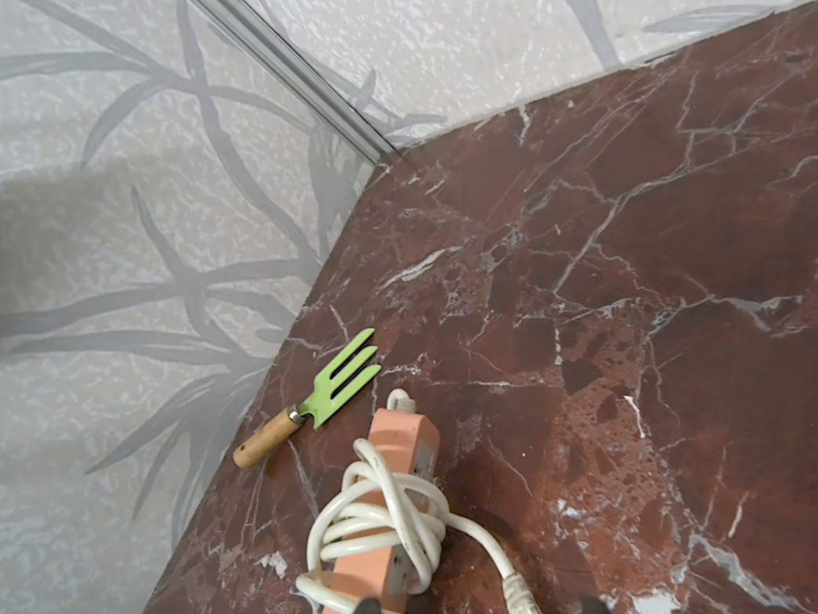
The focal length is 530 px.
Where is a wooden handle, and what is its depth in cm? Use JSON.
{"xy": [263, 442], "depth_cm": 53.2}
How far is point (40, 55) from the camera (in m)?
0.540
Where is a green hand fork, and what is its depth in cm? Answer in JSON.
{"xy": [346, 374], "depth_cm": 51.6}
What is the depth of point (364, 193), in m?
0.727
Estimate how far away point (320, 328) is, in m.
0.615
